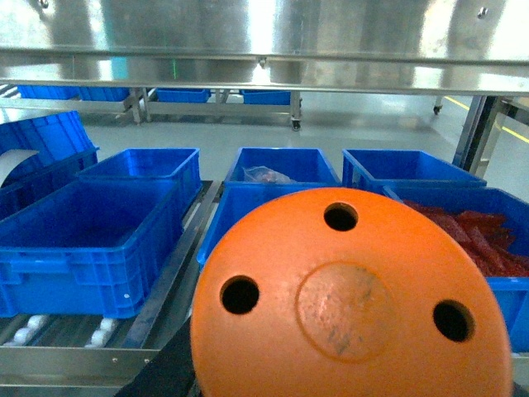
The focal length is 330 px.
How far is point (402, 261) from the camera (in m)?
0.077
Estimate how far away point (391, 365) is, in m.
0.065
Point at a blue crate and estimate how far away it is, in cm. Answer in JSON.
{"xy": [395, 169], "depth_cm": 144.3}
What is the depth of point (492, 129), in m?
1.153
